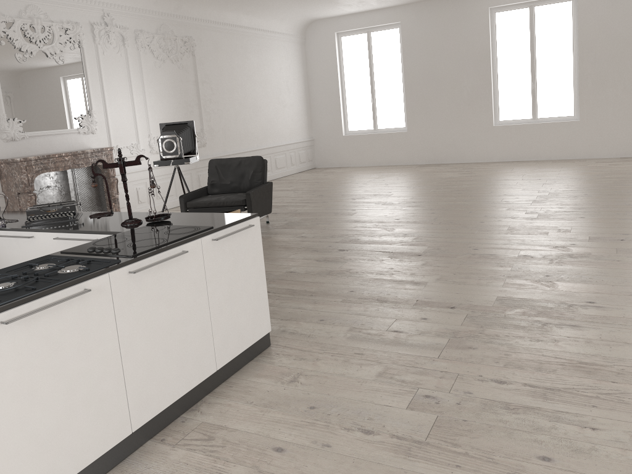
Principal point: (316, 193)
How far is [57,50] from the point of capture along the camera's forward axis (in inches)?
306

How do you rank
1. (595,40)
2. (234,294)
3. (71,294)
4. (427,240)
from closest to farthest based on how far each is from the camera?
(71,294), (234,294), (427,240), (595,40)

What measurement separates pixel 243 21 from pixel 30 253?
912cm

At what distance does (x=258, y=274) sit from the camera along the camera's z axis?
11.3 feet

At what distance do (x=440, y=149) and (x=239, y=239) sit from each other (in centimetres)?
1056

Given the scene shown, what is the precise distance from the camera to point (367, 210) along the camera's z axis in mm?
8030

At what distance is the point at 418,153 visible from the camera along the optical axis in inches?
528

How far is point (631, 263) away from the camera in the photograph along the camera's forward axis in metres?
4.58

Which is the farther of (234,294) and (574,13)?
(574,13)

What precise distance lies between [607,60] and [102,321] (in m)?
11.7

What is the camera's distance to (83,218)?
153 inches

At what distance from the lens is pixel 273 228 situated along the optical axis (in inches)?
289

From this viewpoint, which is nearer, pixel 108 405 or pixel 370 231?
pixel 108 405

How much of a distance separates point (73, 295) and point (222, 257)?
1013 millimetres

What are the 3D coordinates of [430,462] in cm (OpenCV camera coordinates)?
(48, 112, 228)

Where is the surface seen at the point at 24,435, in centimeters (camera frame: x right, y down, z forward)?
(-109, 91, 204)

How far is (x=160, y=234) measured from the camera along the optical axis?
118 inches

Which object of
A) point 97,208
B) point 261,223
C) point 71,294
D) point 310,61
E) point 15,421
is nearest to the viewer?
point 15,421

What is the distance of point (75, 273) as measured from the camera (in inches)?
92.5

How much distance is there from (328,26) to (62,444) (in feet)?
42.5

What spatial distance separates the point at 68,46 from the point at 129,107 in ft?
4.50

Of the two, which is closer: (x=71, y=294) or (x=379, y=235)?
(x=71, y=294)

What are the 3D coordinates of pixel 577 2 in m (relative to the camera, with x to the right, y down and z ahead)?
(5.49, -4.01, 11.45)
